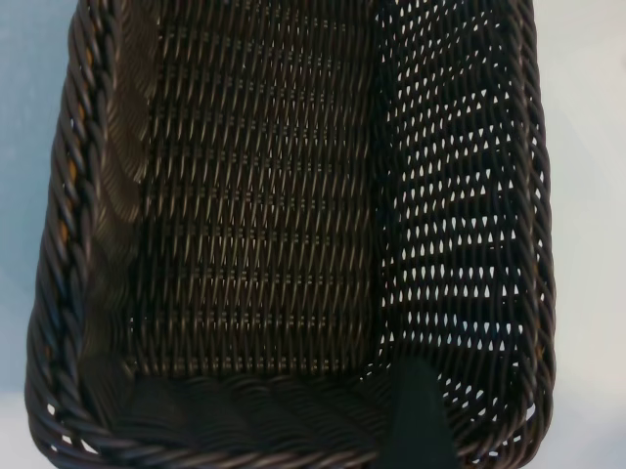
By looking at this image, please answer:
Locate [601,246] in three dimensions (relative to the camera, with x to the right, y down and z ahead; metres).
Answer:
(0.195, 0.017, 0.352)

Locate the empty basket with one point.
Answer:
[263, 225]

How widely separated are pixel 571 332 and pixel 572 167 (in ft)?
0.37

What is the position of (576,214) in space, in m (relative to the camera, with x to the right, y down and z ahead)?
(0.176, -0.005, 0.347)

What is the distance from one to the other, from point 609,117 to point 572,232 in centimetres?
9.6

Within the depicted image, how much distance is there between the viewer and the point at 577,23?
37.1cm

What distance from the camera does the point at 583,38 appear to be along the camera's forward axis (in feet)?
1.22

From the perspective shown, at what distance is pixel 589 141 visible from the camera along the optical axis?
0.36m

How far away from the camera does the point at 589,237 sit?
1.144 ft

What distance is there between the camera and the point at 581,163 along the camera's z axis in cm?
35.5

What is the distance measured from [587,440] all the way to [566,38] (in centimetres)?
27.2

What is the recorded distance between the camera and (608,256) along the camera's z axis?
1.159 feet

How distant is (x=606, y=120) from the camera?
1.211ft

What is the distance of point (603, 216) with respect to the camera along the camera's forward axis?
1.170 feet

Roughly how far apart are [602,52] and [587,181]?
4.02 inches
